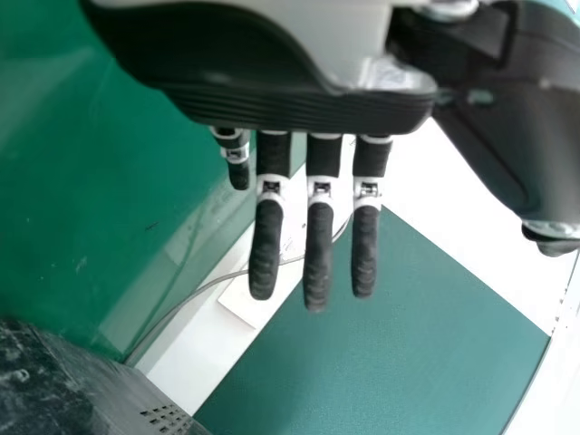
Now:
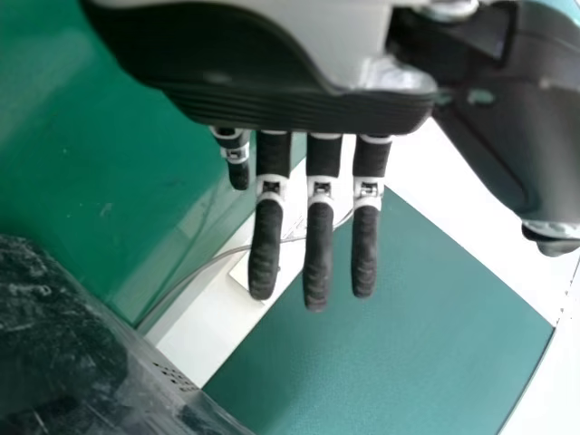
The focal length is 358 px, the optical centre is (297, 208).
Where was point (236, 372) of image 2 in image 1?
[231, 396]
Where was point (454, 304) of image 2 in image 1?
[450, 318]
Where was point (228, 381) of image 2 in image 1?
[223, 404]
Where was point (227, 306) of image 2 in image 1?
[217, 331]
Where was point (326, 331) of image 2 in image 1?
[320, 351]
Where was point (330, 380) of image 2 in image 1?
[324, 400]
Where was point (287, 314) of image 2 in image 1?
[279, 336]
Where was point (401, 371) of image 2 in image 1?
[396, 388]
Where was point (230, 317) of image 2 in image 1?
[222, 342]
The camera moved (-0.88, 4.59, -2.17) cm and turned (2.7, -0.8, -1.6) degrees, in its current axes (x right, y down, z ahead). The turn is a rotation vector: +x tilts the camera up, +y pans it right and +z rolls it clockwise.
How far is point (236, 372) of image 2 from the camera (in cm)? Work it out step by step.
Same point in image 1: (231, 396)
Lens distortion: too large to triangulate
Depth ≈ 42.3 cm
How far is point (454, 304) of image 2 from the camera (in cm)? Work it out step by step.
Same point in image 1: (450, 318)
Lens distortion: too large to triangulate
Depth ≈ 47.9 cm
